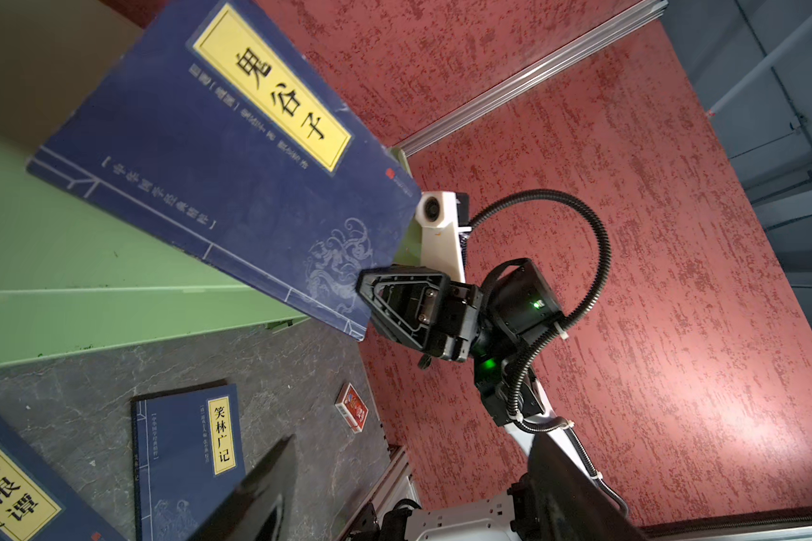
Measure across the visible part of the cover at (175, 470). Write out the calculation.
Actual span ≈ 13.4 cm
Edges: (135, 473), (244, 467)
Apparent span = √((244 - 135)² + (473 - 467)²) = 109 px
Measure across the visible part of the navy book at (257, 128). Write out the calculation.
Actual span ≈ 12.8 cm
Edges: (193, 255), (297, 52)
Apparent span = √((297 - 193)² + (255 - 52)²) = 228 px
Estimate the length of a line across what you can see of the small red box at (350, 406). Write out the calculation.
Actual span ≈ 9.4 cm
Edges: (341, 391), (363, 425)
Apparent span = √((363 - 341)² + (425 - 391)²) = 40 px
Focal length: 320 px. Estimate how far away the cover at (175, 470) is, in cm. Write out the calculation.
Distance = focal length · actual span / apparent span = 320 · 13.4 / 109 = 39.3 cm
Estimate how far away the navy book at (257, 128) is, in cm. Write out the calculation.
Distance = focal length · actual span / apparent span = 320 · 12.8 / 228 = 18.0 cm
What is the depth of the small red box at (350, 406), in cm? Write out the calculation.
Distance = focal length · actual span / apparent span = 320 · 9.4 / 40 = 75.2 cm
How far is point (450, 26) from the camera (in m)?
0.566
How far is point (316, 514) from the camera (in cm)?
57.3
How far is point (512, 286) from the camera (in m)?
0.329
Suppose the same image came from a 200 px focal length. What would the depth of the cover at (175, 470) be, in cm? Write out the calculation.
Distance = focal length · actual span / apparent span = 200 · 13.4 / 109 = 24.6 cm
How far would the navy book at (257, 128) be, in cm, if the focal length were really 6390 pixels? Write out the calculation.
Distance = focal length · actual span / apparent span = 6390 · 12.8 / 228 = 358.7 cm
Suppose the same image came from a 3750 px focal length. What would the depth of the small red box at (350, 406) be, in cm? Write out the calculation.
Distance = focal length · actual span / apparent span = 3750 · 9.4 / 40 = 881.2 cm
